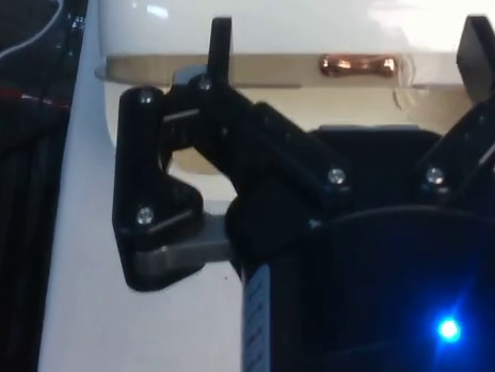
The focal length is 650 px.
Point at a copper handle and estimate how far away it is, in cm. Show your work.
Pixel: (360, 65)
Opposite edges: (319, 66), (398, 66)
Size in the image = 398 - 319 = 79 px
True size ~ 4.3 cm
Distance from the camera = focal length * true size / size in the image = 650 * 4.3 / 79 = 35.4 cm
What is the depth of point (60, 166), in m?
1.49
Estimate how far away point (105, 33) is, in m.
0.39
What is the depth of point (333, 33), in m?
0.35
